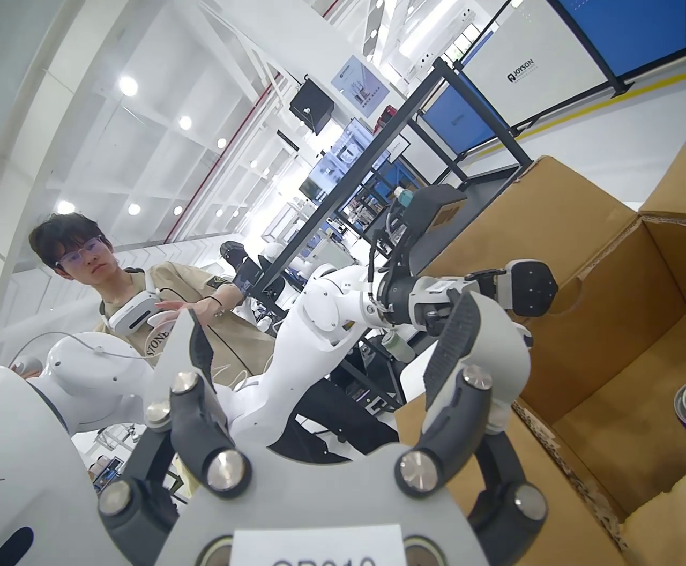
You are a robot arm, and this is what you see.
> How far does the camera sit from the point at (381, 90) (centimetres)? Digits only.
339.3
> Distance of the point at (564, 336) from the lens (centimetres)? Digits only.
28.5
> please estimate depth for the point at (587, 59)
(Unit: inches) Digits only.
70.3
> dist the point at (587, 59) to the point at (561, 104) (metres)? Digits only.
0.461
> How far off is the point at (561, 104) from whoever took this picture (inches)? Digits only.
87.5
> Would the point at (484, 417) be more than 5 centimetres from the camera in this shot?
Yep.
